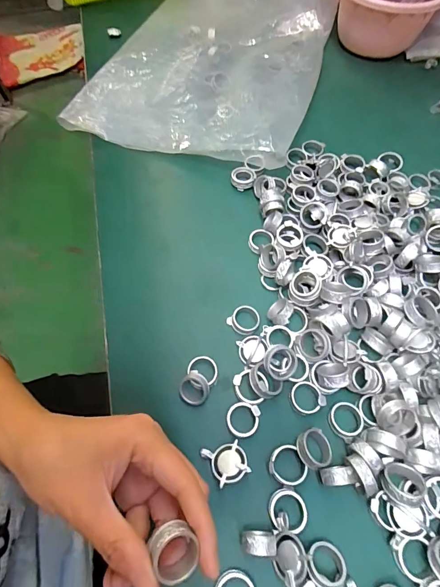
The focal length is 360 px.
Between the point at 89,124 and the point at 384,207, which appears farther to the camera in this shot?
the point at 89,124

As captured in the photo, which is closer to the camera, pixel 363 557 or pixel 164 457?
pixel 164 457

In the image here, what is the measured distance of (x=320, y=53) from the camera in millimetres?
462

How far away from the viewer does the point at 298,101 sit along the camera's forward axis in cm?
39.9

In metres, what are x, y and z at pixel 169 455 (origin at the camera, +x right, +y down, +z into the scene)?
(-0.028, 0.088, 0.209)

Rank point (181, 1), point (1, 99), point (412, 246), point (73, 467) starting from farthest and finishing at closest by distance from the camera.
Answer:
point (1, 99) > point (181, 1) > point (412, 246) > point (73, 467)

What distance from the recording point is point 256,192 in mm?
391

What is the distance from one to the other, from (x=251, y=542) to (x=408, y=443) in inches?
5.19

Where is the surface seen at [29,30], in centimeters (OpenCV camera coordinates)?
(-99.0, -136.6, 164.6)

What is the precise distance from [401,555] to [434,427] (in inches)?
3.36

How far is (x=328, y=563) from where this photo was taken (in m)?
0.269

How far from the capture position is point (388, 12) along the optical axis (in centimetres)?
41.9

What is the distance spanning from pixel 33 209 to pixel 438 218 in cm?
136.7

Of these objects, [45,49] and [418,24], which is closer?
[418,24]

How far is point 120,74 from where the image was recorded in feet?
1.491

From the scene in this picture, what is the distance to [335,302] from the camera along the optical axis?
1.024 feet

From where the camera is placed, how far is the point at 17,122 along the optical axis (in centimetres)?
141.7

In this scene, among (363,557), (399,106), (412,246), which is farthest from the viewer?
(399,106)

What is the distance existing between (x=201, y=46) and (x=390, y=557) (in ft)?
1.914

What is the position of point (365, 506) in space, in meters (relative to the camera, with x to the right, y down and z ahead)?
(0.103, 0.148, 0.281)

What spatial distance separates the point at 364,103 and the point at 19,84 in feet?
5.647

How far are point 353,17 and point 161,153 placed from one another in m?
0.318

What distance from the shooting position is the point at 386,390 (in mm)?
299
